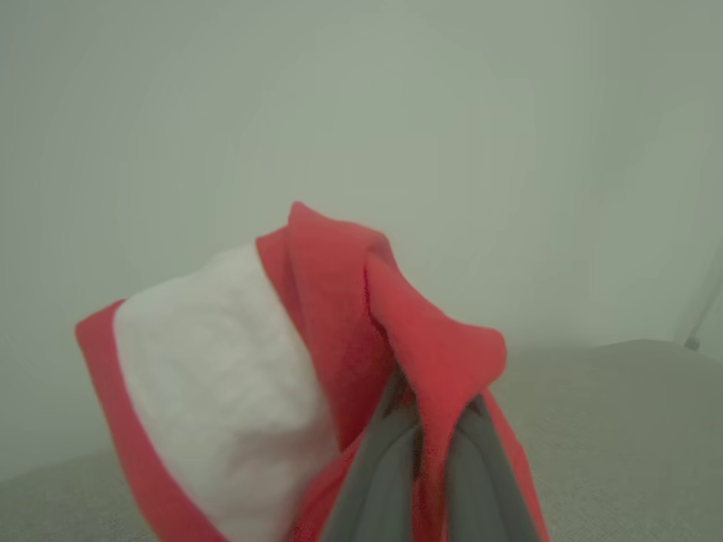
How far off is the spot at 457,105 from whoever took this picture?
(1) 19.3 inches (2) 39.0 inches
1
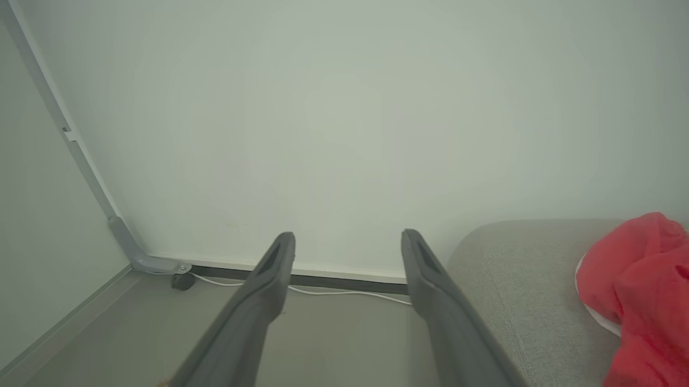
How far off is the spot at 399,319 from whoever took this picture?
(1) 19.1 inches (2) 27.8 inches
2
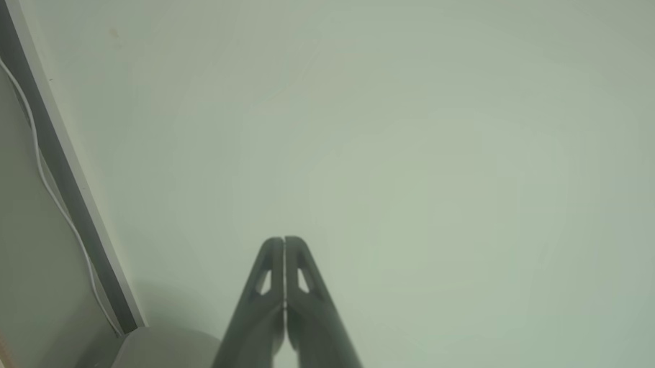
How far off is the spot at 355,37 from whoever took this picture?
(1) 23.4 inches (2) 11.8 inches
1
